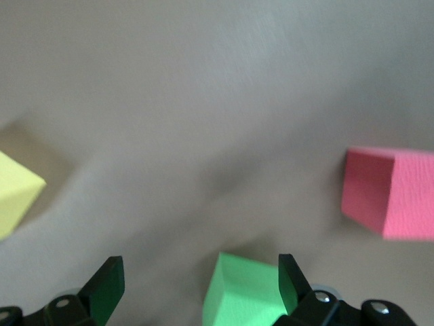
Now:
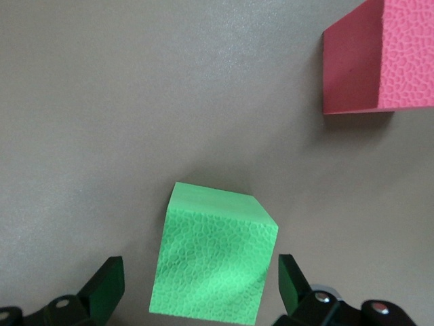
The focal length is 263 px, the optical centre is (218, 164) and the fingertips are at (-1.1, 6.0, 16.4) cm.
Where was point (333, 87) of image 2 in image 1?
[351, 197]
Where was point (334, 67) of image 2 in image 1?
[353, 182]
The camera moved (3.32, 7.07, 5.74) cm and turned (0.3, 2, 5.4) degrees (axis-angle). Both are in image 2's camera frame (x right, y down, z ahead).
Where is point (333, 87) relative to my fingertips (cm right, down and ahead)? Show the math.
In image 1: (351, 197)
Lens distortion: small
Without the rotation = (351, 197) rotated by (-0.3, -2, -5.4) degrees = (342, 186)
Shift in y = 186 - 87 = 99 px
Pixels from centre = 186 - 164 = 22 px
Depth = (focal length * move down - pixels from centre * move ahead) / shift = (263 * 7.07 - 22 * 5.74) / 99 = (1859.41 - 126.28) / 99 = 1733.13 / 99 = 17.5 cm
Right of the camera = (x - centre x) * depth / focal length = (333 - 218) * 17.5 / 263 = 7.7 cm
Down from the camera = (y - centre y) * depth / focal length = (87 - 164) * 17.5 / 263 = -5.1 cm
Offset = (right, down, depth) - fingertips = (7.7, -5.1, 17.5) - (-1.1, 6.0, 16.4) = (8.8, -11.1, 1.1) cm
Between the fingers? no
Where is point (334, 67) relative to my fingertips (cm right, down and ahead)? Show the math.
In image 1: (353, 182)
Lens distortion: small
Without the rotation = (353, 182) rotated by (-0.3, -2, -5.4) degrees = (343, 171)
Shift in y = 171 - 67 = 104 px
Pixels from centre = 171 - 164 = 7 px
Depth = (focal length * move down - pixels from centre * move ahead) / shift = (263 * 7.07 - 7 * 5.74) / 104 = (1859.41 - 40.18) / 104 = 1819.23 / 104 = 17.5 cm
Right of the camera = (x - centre x) * depth / focal length = (334 - 218) * 17.5 / 263 = 7.7 cm
Down from the camera = (y - centre y) * depth / focal length = (67 - 164) * 17.5 / 263 = -6.5 cm
Offset = (right, down, depth) - fingertips = (7.7, -6.5, 17.5) - (-1.1, 6.0, 16.4) = (8.8, -12.5, 1.1) cm
Between the fingers? no
